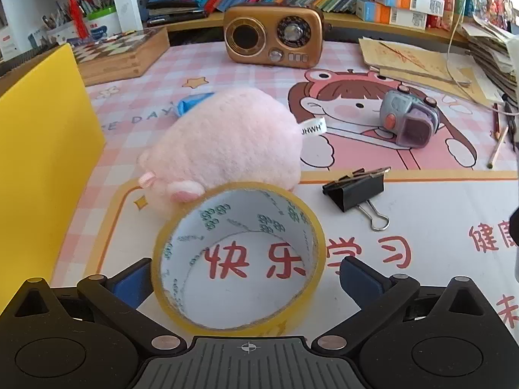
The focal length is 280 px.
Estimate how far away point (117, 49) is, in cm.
37.8
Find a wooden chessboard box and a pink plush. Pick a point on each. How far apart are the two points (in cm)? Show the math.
Wooden chessboard box: at (123, 58), depth ≈ 36.6 cm
Pink plush: at (239, 135), depth ≈ 15.7 cm
Difference in the image plane ≈ 25.3 cm
Depth difference = 36.6 - 15.7 = 20.9 cm
Total distance = sqrt(difference in the image plane^2 + depth difference^2) = sqrt(25.3^2 + 20.9^2) = 32.8 cm
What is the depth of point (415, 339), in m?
0.054
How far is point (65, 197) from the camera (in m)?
0.197
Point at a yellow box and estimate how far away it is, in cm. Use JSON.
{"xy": [24, 140], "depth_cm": 14.7}
